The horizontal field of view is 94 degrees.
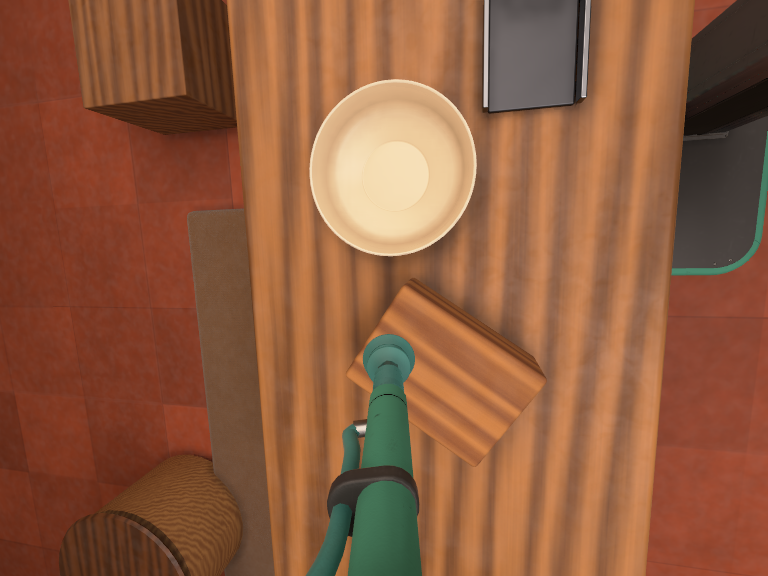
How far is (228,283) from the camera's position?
1574mm

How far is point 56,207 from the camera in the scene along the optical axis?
70.70 inches

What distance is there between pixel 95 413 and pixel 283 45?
2.238 meters

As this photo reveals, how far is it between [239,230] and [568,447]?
1.410m

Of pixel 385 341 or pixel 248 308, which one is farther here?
pixel 248 308

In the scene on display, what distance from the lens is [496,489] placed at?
1.902 ft

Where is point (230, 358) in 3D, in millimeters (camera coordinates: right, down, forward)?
(-694, 319, 1628)

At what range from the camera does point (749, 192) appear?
0.976 meters

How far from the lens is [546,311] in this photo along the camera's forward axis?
20.62 inches

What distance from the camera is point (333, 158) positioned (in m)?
0.533

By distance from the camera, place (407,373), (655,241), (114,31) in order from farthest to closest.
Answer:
(114,31) > (655,241) > (407,373)

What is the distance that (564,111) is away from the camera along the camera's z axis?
48.2 centimetres

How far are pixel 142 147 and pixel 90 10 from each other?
54.0cm

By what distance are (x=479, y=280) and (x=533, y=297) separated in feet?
0.264

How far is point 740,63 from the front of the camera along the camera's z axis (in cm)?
57.7

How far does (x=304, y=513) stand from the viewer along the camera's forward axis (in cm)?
66.5

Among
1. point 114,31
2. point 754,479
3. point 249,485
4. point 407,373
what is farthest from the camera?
point 249,485

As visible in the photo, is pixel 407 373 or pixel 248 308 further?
pixel 248 308

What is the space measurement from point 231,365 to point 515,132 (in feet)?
5.051

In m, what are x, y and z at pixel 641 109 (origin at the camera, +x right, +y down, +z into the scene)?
(0.331, -0.229, 0.463)

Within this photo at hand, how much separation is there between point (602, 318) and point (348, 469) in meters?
0.503

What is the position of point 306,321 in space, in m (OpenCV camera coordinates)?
(-0.131, 0.056, 0.607)

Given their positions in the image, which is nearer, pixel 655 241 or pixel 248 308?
pixel 655 241
